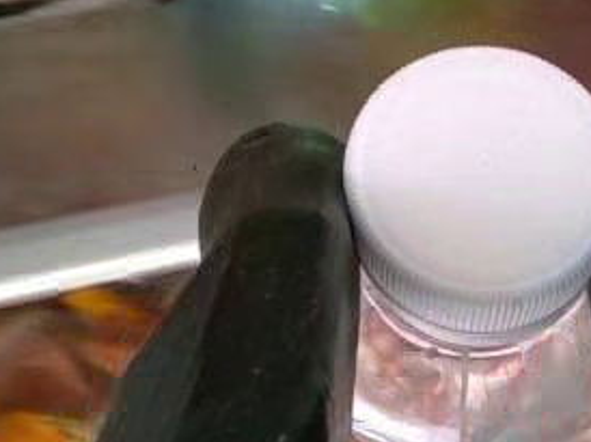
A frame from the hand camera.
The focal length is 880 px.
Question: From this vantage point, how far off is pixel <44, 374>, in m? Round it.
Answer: About 0.46 m.

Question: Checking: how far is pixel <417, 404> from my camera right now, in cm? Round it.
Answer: About 12 cm.

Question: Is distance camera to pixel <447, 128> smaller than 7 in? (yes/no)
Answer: yes

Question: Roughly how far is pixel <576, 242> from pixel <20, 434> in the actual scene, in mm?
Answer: 394 mm

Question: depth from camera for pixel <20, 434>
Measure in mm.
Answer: That's 434 mm.

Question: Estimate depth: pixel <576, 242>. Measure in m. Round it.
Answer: That's 0.08 m.

